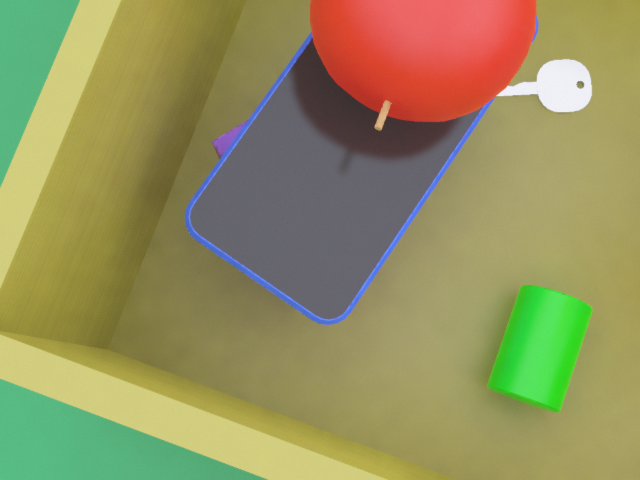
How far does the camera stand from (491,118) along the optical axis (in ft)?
1.493

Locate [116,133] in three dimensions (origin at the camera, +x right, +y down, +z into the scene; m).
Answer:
(-0.070, -0.037, 0.331)

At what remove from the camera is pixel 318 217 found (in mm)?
367

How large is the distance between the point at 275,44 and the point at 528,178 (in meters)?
0.135

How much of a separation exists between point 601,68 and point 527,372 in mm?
154

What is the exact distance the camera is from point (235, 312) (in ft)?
1.445

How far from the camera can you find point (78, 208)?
1.048 ft

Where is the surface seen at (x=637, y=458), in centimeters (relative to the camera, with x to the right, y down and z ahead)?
(14.2, 9.8, 43.2)

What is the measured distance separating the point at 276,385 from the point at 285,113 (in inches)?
5.20

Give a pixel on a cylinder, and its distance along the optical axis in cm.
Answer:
[540,347], 40.7 cm

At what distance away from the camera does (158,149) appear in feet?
1.304

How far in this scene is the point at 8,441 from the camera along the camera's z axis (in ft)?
1.432

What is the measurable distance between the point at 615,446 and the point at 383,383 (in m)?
0.108

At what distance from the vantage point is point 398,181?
0.372 metres

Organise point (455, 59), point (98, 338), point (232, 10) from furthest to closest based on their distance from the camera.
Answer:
1. point (232, 10)
2. point (98, 338)
3. point (455, 59)

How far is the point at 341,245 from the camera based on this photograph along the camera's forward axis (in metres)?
0.367

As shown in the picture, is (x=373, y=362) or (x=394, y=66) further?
(x=373, y=362)

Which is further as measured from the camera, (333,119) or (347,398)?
(347,398)
